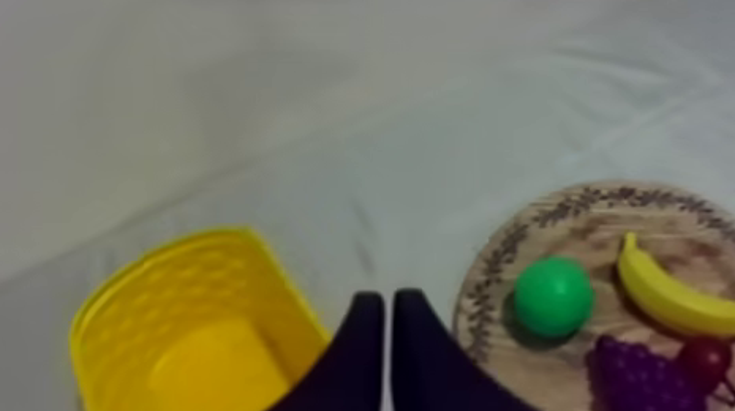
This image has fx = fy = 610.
**Question:** i need the depth for the surface at x=454, y=203
[1] 65.9 in
[2] 40.6 in
[3] 107.0 in
[4] 25.0 in
**Answer:** 4

**Question:** Tell me which of the surface at x=549, y=269 and the surface at x=299, y=204 sits nearer to the lens.
[1] the surface at x=299, y=204
[2] the surface at x=549, y=269
**Answer:** 2

**Question:** what depth is the surface at x=577, y=108 at
[1] 3.8 in
[2] 14.3 in
[3] 7.4 in
[4] 27.5 in
**Answer:** 4

**Question:** If I'm looking through this camera, how far away is the surface at x=92, y=199?
[1] 12.2 in
[2] 5.7 in
[3] 2.7 in
[4] 25.9 in
**Answer:** 4

**Question:** Which is nearer to the camera, would you say: the surface at x=511, y=33 or the surface at x=585, y=136?
[1] the surface at x=511, y=33
[2] the surface at x=585, y=136
**Answer:** 2

**Question:** If I drew a straight line from the surface at x=549, y=269 to the surface at x=92, y=199, how long would it be?
[1] 19.7 in
[2] 175.2 in
[3] 40.9 in
[4] 84.6 in
**Answer:** 1

**Question:** Work out how far the surface at x=511, y=33 is from the surface at x=577, y=108.
[1] 2.6 in
[2] 5.7 in
[3] 12.3 in
**Answer:** 2

